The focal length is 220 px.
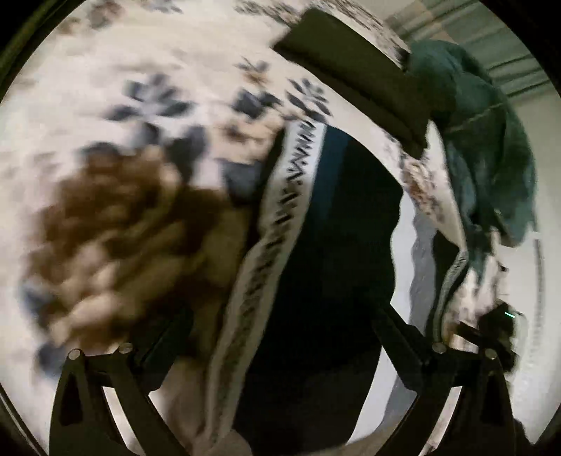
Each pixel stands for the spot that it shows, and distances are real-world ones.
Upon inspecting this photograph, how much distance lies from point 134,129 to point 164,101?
0.134ft

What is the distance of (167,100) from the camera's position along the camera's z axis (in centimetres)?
14.3

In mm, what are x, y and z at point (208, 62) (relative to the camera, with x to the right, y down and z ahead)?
(-83, -191, 172)

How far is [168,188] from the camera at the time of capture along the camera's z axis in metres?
0.14

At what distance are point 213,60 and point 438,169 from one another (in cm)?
46.7

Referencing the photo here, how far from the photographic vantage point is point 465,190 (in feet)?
1.38

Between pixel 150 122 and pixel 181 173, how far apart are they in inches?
2.25

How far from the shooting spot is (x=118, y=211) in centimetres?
11.1

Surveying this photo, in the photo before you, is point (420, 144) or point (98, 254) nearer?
point (98, 254)

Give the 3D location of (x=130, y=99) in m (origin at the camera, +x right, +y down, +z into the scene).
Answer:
(-0.133, -0.117, 0.123)

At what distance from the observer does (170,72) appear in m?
0.15

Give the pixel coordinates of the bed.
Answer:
(115, 115)

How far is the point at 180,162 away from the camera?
5.65 inches

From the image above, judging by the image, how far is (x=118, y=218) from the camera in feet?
0.36

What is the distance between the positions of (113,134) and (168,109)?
2.07 inches

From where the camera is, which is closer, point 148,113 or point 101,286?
point 101,286

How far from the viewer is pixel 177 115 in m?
0.15

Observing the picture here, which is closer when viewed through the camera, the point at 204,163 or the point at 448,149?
the point at 204,163
